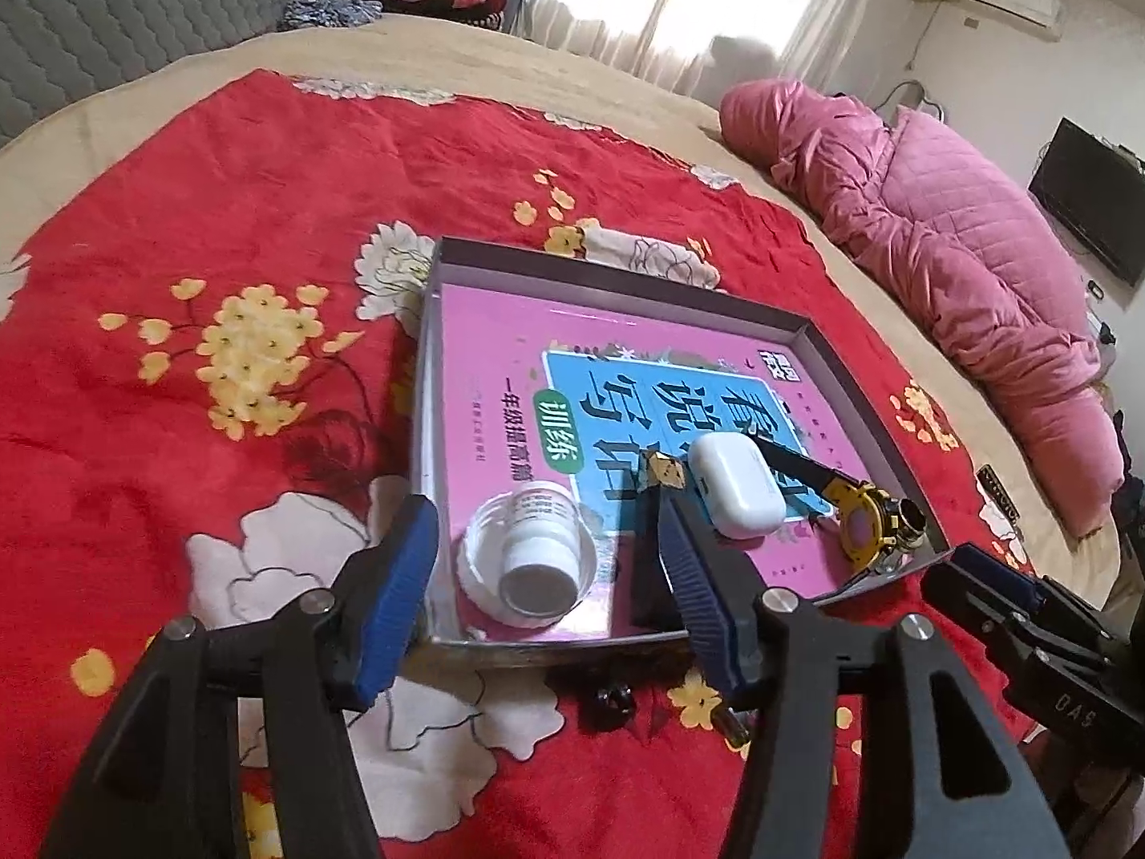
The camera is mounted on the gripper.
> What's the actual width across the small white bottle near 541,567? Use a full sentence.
The width across the small white bottle near 541,567 works out to 2.5cm.
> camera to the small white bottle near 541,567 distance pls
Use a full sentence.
The image puts the small white bottle near 541,567 at a depth of 13.8cm.
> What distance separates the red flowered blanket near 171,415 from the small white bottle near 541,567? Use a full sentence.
The vector from the red flowered blanket near 171,415 to the small white bottle near 541,567 has a length of 17.2cm.
